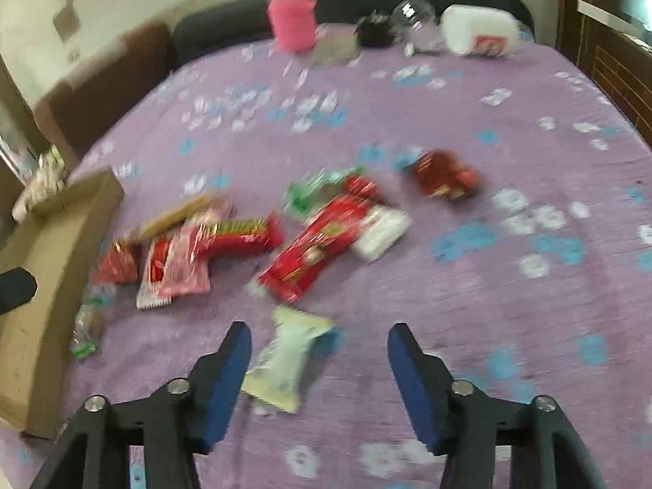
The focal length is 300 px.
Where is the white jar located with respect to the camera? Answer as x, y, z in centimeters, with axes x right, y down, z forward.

(22.2, -32.3, 30.5)

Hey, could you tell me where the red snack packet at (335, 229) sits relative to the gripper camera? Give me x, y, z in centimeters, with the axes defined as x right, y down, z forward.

(1.1, -1.4, 19.2)

